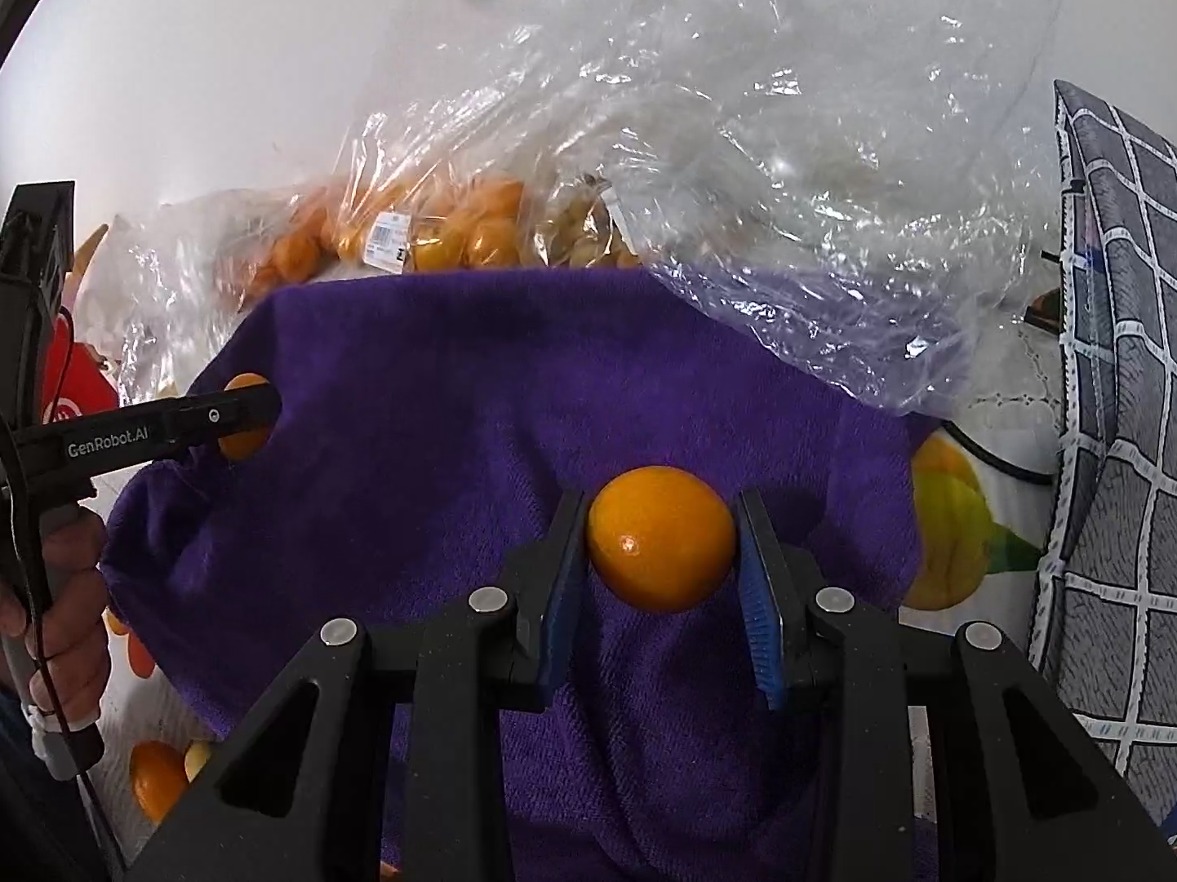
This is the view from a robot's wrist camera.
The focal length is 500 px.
So in this shot, is the towel at (445, 405) right or left of the round orange at (662, 537)? Left.
is the round orange at (662, 537) narrow enough for a gripper opening of 0.01 m? No.
Camera-relative depth: does the towel at (445, 405) move closer or farther to get to the round orange at (662, 537)? Closer.
